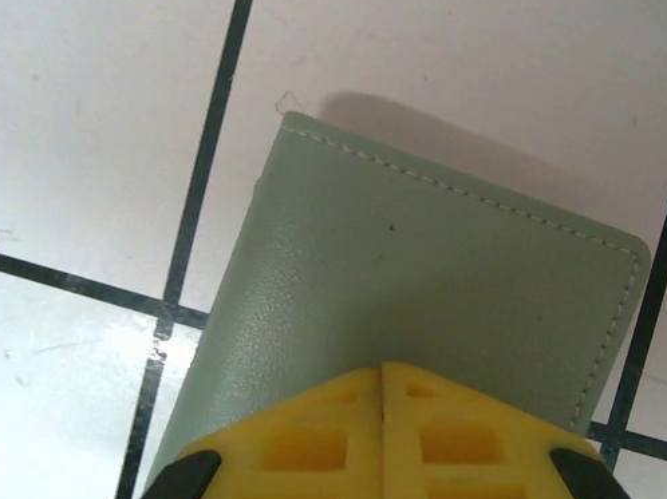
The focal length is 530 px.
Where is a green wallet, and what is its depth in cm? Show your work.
Location: (378, 256)
Endpoints: (220, 289), (587, 424)
Size in pixels = sqrt((587 - 220)^2 + (424 - 289)^2) = 391 px
True size ≈ 7.0 cm
Depth = focal length * true size / size in pixels = 530 * 7.0 / 391 = 9.5 cm
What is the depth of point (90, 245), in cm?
11.8
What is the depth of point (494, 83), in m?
0.111
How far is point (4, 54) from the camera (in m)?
0.119
